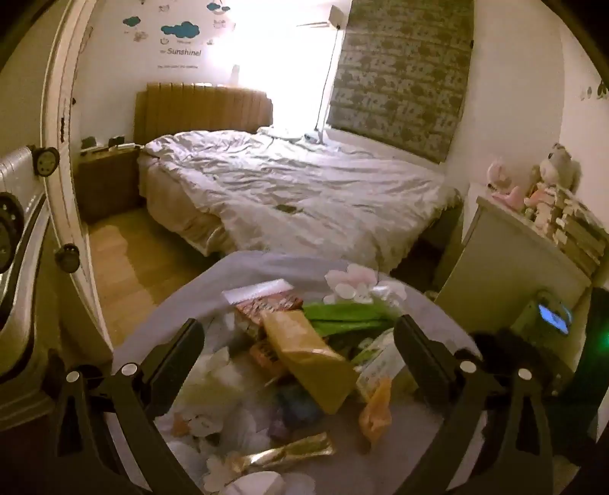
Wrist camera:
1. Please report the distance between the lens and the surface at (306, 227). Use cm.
72.7 cm
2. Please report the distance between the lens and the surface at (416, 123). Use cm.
154.6 cm
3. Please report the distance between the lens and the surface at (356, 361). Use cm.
26.4 cm
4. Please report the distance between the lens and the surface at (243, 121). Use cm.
222.4 cm
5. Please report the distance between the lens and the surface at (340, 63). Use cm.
170.1 cm
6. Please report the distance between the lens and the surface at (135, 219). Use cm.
145.7 cm
